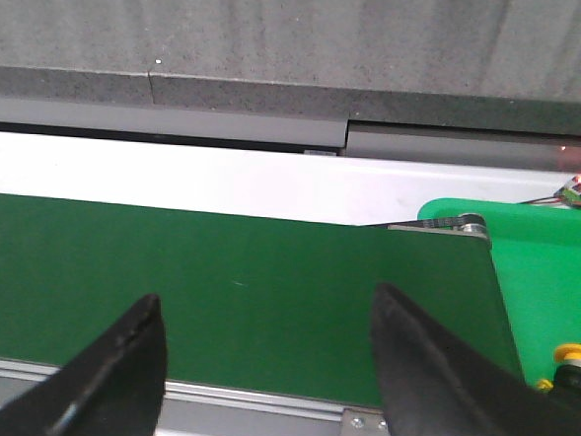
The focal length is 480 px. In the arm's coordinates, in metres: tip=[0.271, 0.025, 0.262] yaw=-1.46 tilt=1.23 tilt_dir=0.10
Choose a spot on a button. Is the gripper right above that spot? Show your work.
Button: at (568, 354)
Where the gripper would land: below the image
Offset right in the image ≈ 0.221 m
Offset up in the image ≈ 0.127 m
Image right, in the arm's axes = (cos(yaw), sin(yaw)) = (cos(-1.46), sin(-1.46)) = (0.111, -0.994)
Image up, in the arm's axes = (-sin(yaw), cos(yaw)) = (0.994, 0.111)
Move = offset right × image right + offset up × image up = 0.221 × (0.111, -0.994) + 0.127 × (0.994, 0.111) = (0.151, -0.206) m
Target = tip + move = (0.271, 0.025) + (0.151, -0.206) = (0.422, -0.181) m
Distance to move = √(0.151² + (-0.206)²) = 0.255 m
Lined up (within 0.02 m)? 0.255 ≥ 0.02, so no
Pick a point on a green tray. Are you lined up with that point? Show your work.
Green tray: at (542, 265)
Where the gripper would land: below the image
Offset right in the image ≈ 0.255 m
Offset up in the image ≈ 0.231 m
Image right, in the arm's axes = (cos(yaw), sin(yaw)) = (cos(-1.46), sin(-1.46)) = (0.111, -0.994)
Image up, in the arm's axes = (-sin(yaw), cos(yaw)) = (0.994, 0.111)
Move = offset right × image right + offset up × image up = 0.255 × (0.111, -0.994) + 0.231 × (0.994, 0.111) = (0.258, -0.228) m
Target = tip + move = (0.271, 0.025) + (0.258, -0.228) = (0.529, -0.203) m
Distance to move = √(0.258² + (-0.228)²) = 0.344 m
Lined up (within 0.02 m)? 0.344 ≥ 0.02, so no
